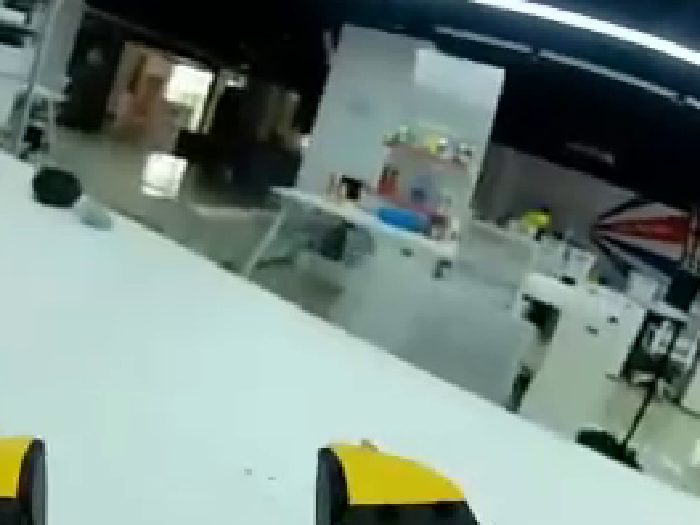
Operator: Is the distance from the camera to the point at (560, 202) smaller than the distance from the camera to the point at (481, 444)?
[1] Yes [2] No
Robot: [2]
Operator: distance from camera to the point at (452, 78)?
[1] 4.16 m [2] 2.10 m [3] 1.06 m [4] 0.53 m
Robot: [1]
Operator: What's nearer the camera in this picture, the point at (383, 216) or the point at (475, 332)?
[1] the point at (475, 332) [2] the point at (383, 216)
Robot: [1]
